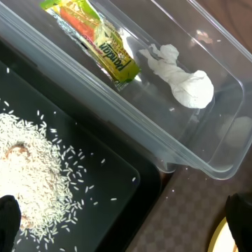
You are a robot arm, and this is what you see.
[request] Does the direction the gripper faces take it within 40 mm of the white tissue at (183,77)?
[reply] No
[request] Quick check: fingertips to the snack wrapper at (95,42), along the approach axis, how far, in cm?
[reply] 22.4 cm
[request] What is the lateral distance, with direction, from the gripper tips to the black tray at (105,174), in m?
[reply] 0.019 m to the left
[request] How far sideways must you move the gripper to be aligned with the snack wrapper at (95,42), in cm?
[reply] 3.2 cm to the left
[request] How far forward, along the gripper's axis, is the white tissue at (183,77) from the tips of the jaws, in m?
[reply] 0.210 m
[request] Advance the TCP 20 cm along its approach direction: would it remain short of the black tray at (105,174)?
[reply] No
